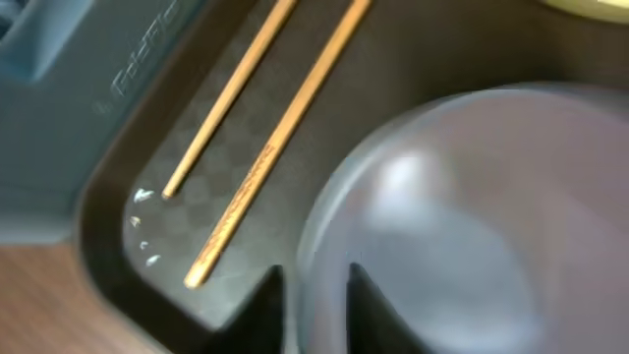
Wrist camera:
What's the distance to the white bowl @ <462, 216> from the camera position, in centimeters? Estimated at 11.6 centimeters.
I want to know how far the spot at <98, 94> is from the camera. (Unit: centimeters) Around 13.3 centimeters.
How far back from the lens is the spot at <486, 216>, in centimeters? Roughly 11.5 centimeters from the viewpoint.
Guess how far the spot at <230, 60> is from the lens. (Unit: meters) Looks like 0.160 meters.
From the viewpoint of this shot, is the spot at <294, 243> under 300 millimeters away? yes
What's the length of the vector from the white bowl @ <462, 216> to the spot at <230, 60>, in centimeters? Looks like 12.8 centimeters.
